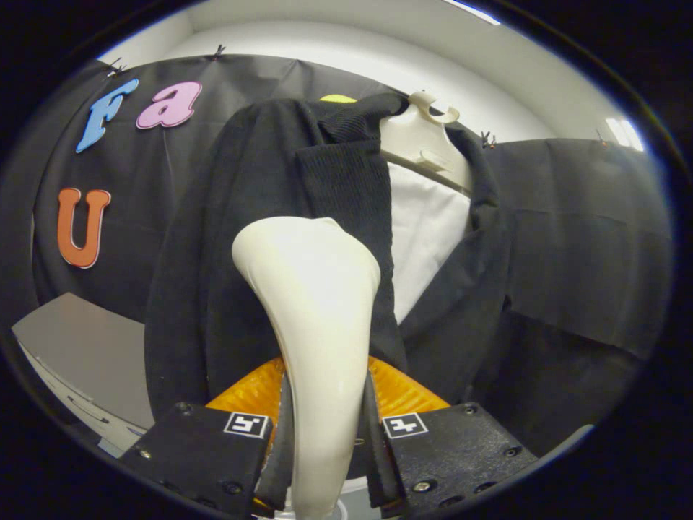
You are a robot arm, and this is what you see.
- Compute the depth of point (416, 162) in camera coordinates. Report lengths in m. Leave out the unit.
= 0.204
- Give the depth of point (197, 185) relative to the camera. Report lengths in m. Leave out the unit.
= 0.168
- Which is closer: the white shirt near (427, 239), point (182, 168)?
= white shirt near (427, 239)
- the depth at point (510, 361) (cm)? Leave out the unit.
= 60.0
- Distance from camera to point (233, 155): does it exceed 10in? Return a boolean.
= False
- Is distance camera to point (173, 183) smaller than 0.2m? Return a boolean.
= False
